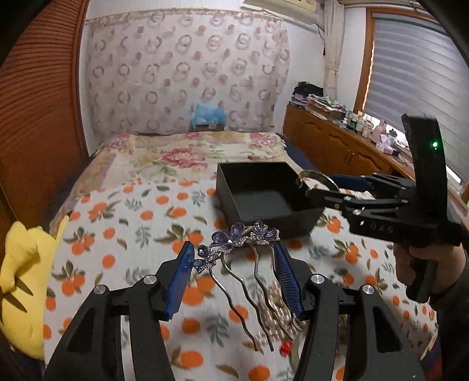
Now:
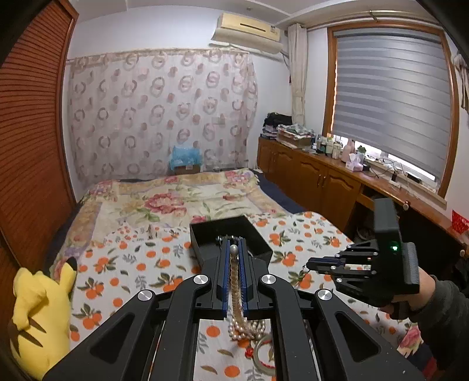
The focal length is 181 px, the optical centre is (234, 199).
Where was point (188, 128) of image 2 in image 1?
[214, 87]
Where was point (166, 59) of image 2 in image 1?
[194, 18]
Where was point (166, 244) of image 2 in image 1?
[183, 189]
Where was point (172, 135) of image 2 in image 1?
[197, 93]
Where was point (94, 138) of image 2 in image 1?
[113, 93]
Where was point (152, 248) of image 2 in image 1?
[164, 192]
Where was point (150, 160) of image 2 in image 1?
[171, 117]
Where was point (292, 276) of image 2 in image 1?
[338, 245]
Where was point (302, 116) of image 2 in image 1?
[334, 90]
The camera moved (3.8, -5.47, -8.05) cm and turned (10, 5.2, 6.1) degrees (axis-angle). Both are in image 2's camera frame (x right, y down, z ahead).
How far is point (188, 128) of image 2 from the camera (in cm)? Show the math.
Same point in image 1: (214, 87)
Lens distortion: too large to triangulate
Depth by eye ≈ 194.9 cm
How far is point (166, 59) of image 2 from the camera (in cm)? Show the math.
Same point in image 1: (194, 18)
Lens distortion: too large to triangulate
Depth by eye ≈ 143.2 cm
